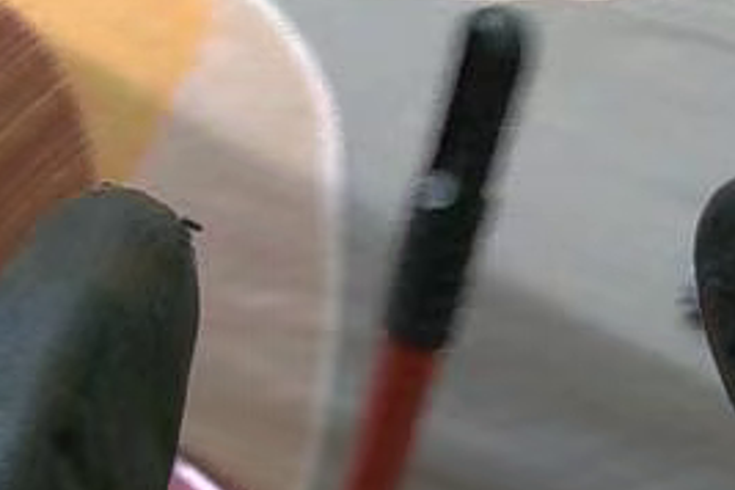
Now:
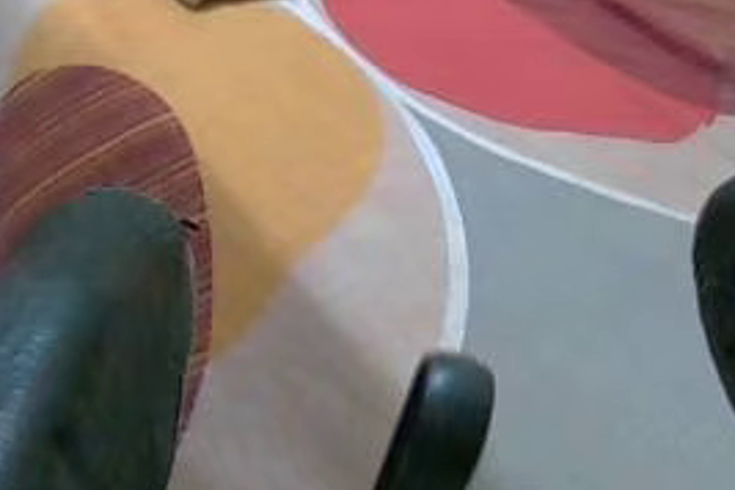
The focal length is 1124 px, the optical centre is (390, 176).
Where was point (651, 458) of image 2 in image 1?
[517, 173]
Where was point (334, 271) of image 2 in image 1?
[205, 97]
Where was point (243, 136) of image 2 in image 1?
[74, 4]
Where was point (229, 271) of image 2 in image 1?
[101, 125]
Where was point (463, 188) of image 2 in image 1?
[287, 8]
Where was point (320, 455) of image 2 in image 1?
[237, 256]
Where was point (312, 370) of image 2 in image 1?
[210, 186]
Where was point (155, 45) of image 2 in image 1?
out of view
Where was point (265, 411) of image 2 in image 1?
hidden
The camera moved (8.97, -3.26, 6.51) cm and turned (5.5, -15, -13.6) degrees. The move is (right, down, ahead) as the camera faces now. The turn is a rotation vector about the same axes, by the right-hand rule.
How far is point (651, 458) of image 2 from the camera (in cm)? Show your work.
In image 1: (517, 173)
Lens distortion: small
Without the rotation = (517, 173) rotated by (-5.5, 15, 13.6) degrees = (814, 353)
Parallax in x = 814 - 651 = 163 px
Pixels from centre = 814 - 390 = 424 px
Depth = (focal length * move right - pixels from centre * move ahead) / parallax = (1124 * 8.97 - 424 * 6.51) / 163 = (10082.28 - 2760.24) / 163 = 7322.04 / 163 = 44.9 cm
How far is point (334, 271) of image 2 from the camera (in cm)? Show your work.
In image 1: (205, 97)
Lens distortion: small
Without the rotation = (205, 97) rotated by (-5.5, 15, 13.6) degrees = (510, 199)
Parallax in x = 510 - 334 = 176 px
Pixels from centre = 510 - 390 = 120 px
Depth = (focal length * move right - pixels from centre * move ahead) / parallax = (1124 * 8.97 - 120 * 6.51) / 176 = (10082.28 - 781.2) / 176 = 9301.08 / 176 = 52.8 cm
